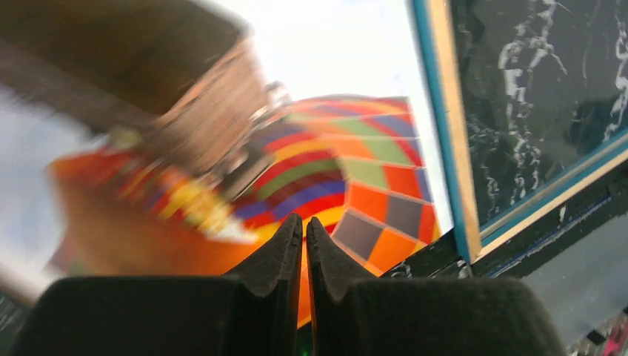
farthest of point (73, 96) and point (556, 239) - Point (556, 239)
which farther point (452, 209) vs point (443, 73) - Point (452, 209)
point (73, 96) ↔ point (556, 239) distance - 55.3 centimetres
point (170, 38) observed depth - 17.1 centimetres
